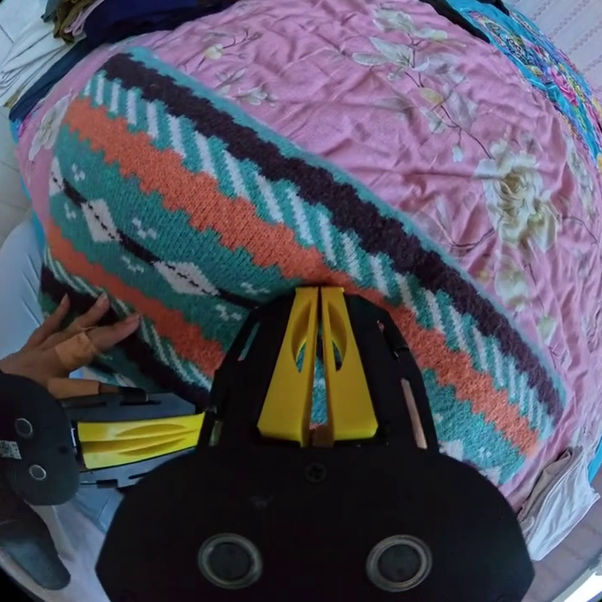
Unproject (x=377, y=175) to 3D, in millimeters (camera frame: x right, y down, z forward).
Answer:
(73, -120, 198)

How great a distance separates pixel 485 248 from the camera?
19.9cm

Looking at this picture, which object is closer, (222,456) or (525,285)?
(222,456)

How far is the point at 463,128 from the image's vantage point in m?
0.201

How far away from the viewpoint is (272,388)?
0.072 metres

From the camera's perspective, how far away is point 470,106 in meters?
0.198

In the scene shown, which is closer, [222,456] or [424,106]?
[222,456]

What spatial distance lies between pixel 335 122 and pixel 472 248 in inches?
7.55

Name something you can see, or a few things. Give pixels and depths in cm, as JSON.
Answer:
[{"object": "pink bed", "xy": [450, 129], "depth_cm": 20.0}]

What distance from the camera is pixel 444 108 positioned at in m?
0.199

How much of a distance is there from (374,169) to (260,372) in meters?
0.211

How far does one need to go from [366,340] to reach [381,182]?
17.6 centimetres

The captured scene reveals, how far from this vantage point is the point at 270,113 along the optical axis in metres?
0.187

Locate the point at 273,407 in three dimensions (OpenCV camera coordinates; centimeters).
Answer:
(-0.8, 3.2, 6.7)

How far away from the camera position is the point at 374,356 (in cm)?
8.0

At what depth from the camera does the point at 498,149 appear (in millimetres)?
201

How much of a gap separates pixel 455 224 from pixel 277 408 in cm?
23.7
